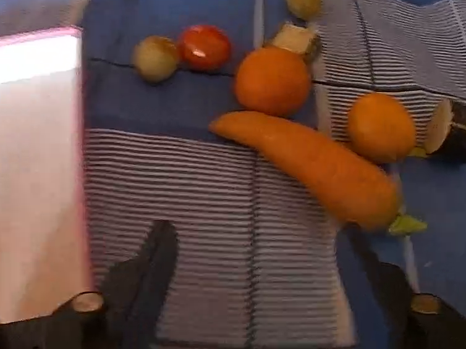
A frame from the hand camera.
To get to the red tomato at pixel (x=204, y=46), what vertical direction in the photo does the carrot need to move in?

Up.

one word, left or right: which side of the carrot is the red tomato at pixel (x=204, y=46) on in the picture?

Left.

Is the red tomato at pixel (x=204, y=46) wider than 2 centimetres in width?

Yes.

